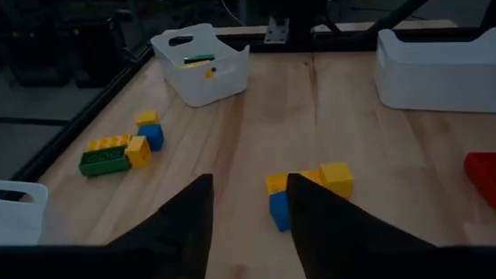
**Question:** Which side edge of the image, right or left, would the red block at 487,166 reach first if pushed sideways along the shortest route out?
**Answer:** Right.

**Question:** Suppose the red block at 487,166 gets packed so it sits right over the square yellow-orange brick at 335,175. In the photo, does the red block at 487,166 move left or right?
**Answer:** Left.

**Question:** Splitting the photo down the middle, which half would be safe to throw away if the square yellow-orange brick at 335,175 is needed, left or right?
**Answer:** Left.

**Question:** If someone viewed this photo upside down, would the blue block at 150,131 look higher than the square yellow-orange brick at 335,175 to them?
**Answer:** No.

